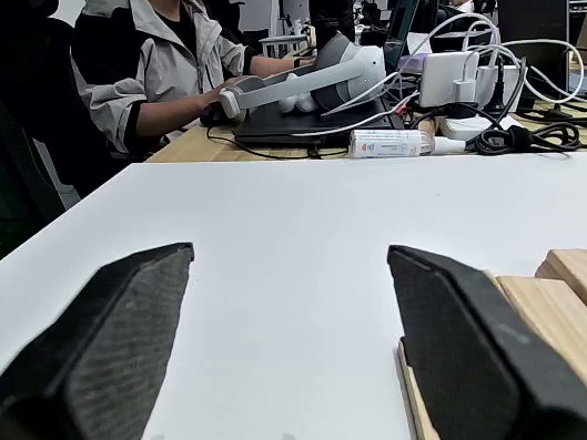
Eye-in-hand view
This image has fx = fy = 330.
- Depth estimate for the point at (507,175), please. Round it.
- about 38 centimetres
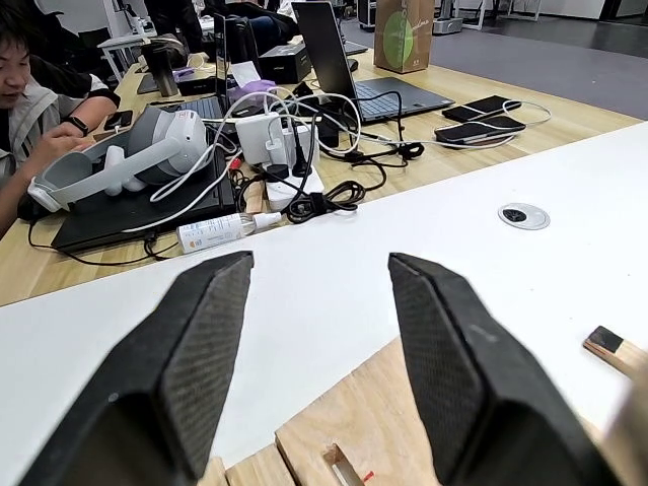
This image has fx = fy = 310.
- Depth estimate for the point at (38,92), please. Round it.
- about 80 centimetres
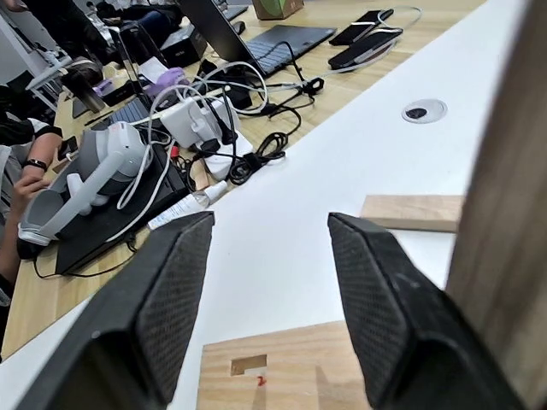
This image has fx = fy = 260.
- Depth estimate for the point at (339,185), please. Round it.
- about 36 centimetres
